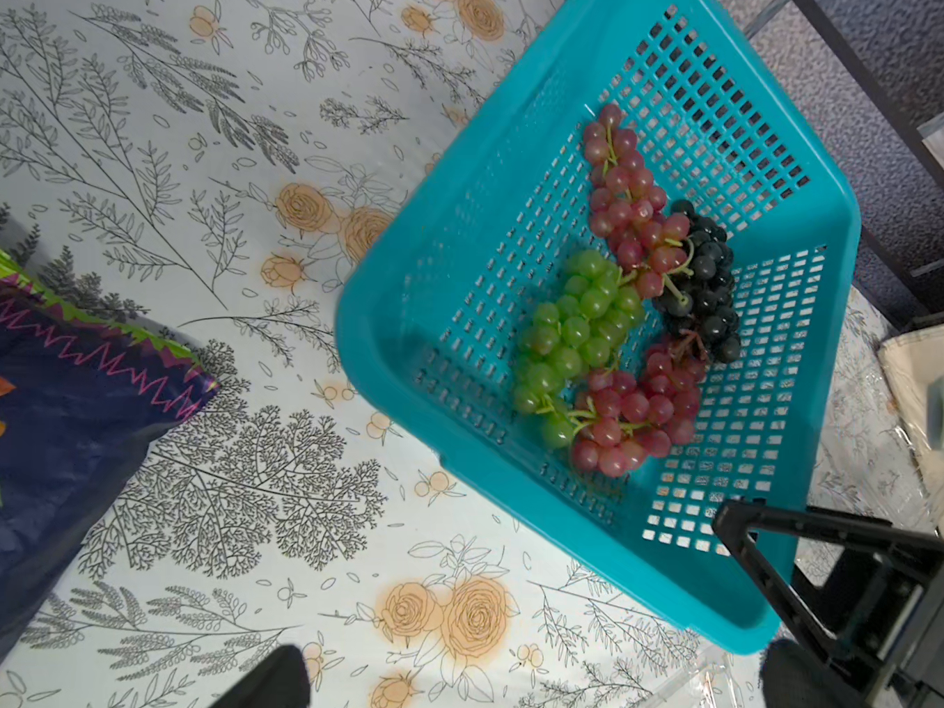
horizontal and vertical end effector correction for the teal basket at pixel <644, 46> (inches; positive means left and down)	[-3.3, -5.7]
jaw tips to the teal basket at pixel <644, 46> forward along the approach axis (inches)	13.6
